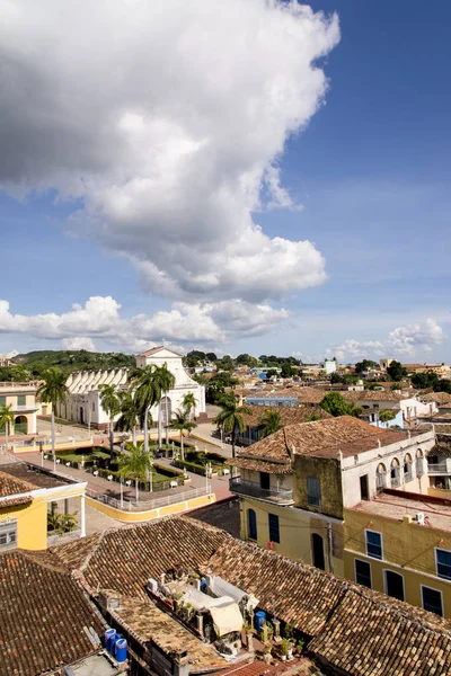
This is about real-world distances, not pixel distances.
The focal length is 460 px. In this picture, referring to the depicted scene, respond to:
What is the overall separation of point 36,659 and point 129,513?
1830 cm

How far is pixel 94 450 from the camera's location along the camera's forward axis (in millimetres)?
51000

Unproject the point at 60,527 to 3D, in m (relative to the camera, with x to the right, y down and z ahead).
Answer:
(-8.47, 9.74, 23.83)

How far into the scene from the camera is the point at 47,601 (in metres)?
13.2

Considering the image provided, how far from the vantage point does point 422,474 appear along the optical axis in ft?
86.2

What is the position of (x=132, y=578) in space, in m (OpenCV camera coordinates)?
(-3.16, 8.18, 15.80)

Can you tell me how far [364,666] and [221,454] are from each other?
38872 millimetres

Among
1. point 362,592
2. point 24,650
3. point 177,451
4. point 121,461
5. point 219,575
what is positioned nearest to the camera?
point 24,650

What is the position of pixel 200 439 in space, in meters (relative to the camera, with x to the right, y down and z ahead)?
(-3.08, 12.38, 56.41)

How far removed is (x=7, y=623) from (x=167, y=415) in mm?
50130

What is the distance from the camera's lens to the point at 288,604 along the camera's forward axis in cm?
1422

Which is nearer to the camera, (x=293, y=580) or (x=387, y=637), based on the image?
(x=387, y=637)

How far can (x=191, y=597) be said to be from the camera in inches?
565

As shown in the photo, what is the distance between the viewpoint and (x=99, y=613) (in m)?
13.1

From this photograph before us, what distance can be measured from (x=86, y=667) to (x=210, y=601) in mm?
4003

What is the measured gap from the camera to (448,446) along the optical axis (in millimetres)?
29000

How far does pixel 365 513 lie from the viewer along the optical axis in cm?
1847

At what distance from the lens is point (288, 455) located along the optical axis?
2408 centimetres

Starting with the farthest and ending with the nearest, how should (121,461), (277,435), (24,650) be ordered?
1. (121,461)
2. (277,435)
3. (24,650)

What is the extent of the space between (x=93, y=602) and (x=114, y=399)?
122ft

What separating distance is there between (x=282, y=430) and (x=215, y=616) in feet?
48.1

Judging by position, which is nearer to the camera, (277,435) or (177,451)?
(277,435)

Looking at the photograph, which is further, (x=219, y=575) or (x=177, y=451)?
(x=177, y=451)
